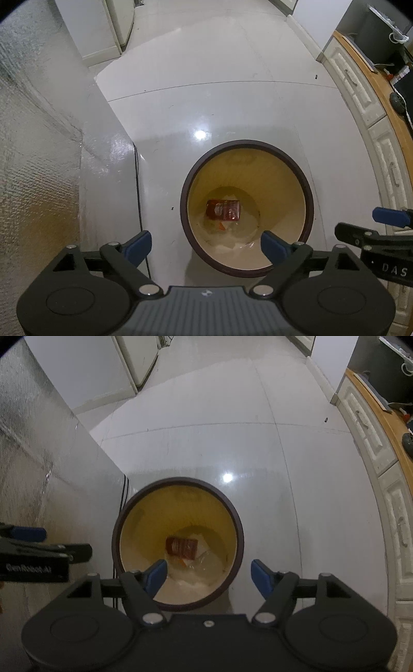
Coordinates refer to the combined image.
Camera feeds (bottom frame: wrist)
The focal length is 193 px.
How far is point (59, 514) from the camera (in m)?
0.315
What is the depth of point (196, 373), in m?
0.876
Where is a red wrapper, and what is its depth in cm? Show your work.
Position in the image: (182, 548)
Edge pixels: (179, 558), (182, 537)
Span in the image = sqrt((182 - 179)^2 + (558 - 537)^2) = 21 px
True span ≈ 6.3 cm
Distance = focal length * true span / span in the image = 193 * 6.3 / 21 = 57.9 cm
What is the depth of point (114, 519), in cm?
57.6
